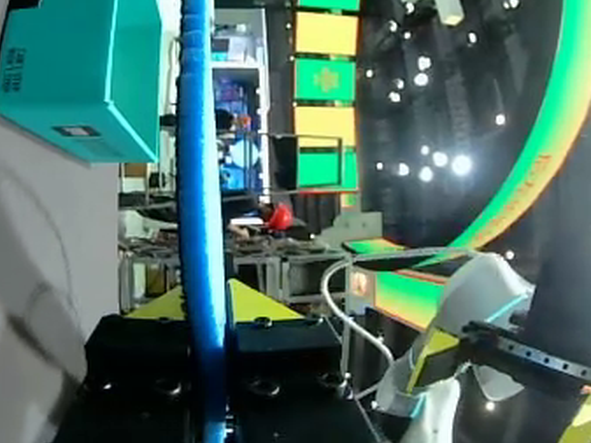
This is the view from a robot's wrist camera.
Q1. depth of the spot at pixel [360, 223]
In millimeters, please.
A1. 7088 millimeters.

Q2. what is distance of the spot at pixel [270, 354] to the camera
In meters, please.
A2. 0.078 meters.

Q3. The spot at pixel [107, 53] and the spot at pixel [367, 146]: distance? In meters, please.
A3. 7.376 meters.

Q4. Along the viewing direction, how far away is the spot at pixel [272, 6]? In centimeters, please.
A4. 627.6 centimeters.

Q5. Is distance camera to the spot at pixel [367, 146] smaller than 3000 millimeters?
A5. Nope.

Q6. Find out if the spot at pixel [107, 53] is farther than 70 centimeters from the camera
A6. Nope.

